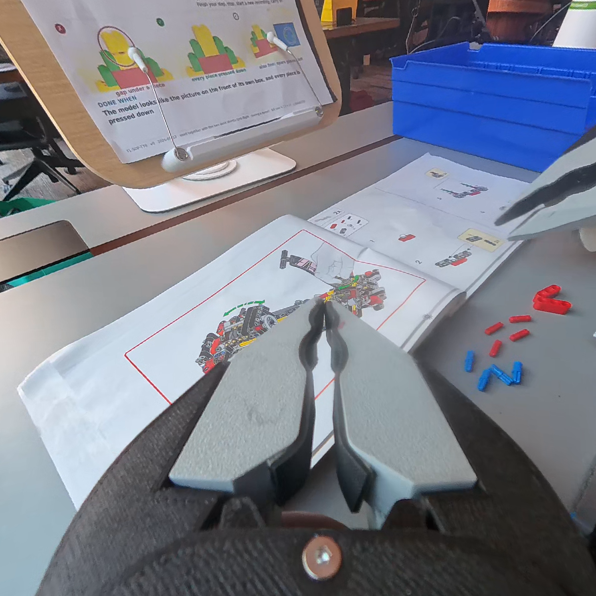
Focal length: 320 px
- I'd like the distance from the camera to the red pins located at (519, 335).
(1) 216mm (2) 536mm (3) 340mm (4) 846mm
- 1
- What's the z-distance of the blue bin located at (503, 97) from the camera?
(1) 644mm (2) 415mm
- 2
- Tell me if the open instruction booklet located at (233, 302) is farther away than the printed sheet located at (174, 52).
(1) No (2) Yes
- 1
